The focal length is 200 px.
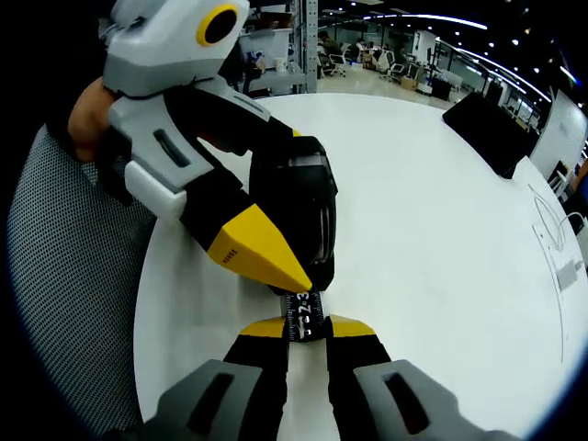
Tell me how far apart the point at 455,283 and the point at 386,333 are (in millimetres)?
82

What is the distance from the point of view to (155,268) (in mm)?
146

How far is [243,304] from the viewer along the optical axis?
131 millimetres

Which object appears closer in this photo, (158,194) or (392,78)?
(158,194)

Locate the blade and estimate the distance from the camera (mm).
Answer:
[303, 317], 114 mm

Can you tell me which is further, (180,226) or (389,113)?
(389,113)

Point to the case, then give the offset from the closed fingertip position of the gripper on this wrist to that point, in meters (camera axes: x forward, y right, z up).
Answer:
[309,216], offset (-0.037, 0.000, 0.066)

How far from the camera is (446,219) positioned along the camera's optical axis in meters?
0.169

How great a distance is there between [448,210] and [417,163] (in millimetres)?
83

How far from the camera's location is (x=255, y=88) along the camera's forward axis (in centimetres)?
71.4

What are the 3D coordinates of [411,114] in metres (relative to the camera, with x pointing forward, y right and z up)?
(0.335, 0.247, 0.249)

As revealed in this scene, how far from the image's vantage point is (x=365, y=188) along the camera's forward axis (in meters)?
0.195

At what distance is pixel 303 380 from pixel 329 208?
11.1 cm

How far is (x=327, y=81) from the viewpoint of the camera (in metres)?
2.863

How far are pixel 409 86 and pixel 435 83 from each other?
2.587ft

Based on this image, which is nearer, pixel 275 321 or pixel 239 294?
pixel 275 321

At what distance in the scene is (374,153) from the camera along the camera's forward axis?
0.233 meters

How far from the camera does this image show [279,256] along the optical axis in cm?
8.1

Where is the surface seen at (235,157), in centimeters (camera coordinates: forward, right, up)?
(23.7, -8.7, 9.0)
